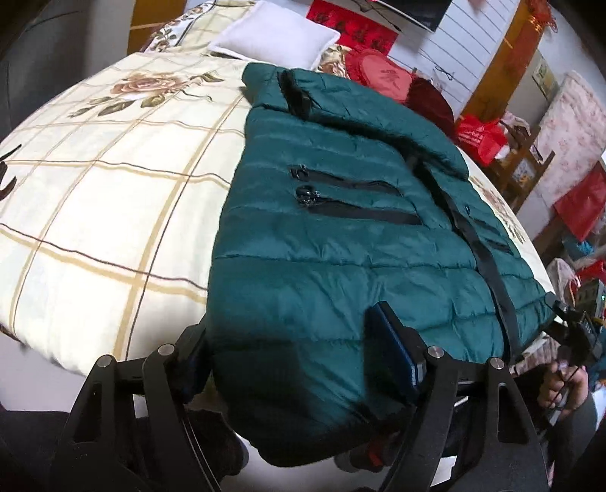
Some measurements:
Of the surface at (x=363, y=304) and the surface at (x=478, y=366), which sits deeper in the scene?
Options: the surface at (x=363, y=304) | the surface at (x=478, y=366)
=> the surface at (x=363, y=304)
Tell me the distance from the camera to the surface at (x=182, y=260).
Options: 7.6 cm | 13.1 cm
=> 13.1 cm
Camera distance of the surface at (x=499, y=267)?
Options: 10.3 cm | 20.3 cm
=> 20.3 cm
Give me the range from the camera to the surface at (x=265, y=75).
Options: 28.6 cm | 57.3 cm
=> 28.6 cm
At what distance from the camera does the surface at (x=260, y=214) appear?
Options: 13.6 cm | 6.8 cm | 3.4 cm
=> 13.6 cm
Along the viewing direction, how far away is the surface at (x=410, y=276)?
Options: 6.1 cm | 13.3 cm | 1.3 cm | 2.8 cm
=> 13.3 cm
